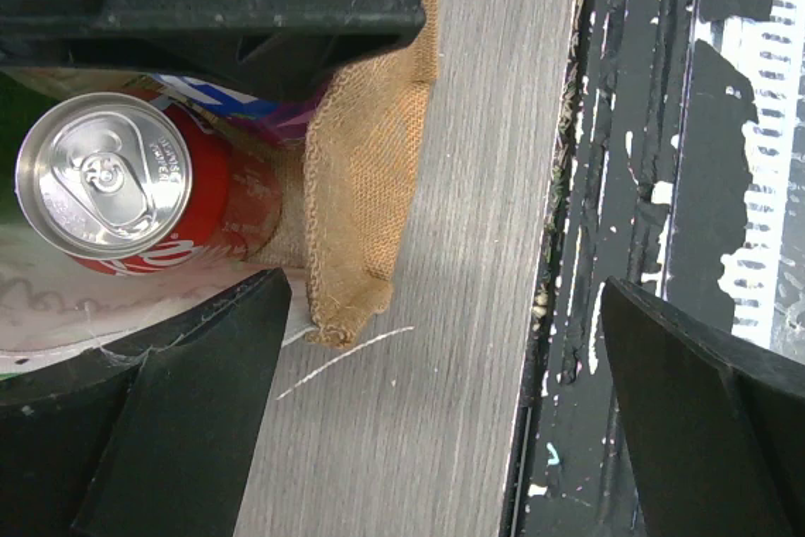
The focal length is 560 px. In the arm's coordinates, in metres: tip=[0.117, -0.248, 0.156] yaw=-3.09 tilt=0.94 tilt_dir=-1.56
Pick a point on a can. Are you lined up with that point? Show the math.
Can: pixel (130, 184)
Spot straight below the gripper: (429, 267)
Offset right in the image ≈ -0.099 m
Offset up in the image ≈ 0.028 m
Image right, in the arm's axes = (cos(yaw), sin(yaw)) = (cos(-3.09), sin(-3.09)) = (-0.999, -0.052)
Image up, in the arm's axes = (-sin(yaw), cos(yaw)) = (0.052, -0.999)
Move = offset right × image right + offset up × image up = -0.099 × (-0.999, -0.052) + 0.028 × (0.052, -0.999) = (0.100, -0.023) m
Goal = tip + move = (0.117, -0.248) + (0.100, -0.023) = (0.217, -0.271) m
Length of the move = √(0.100² + (-0.023)²) = 0.103 m
Lined up (within 0.02 m)? 0.103 ≥ 0.02, so no
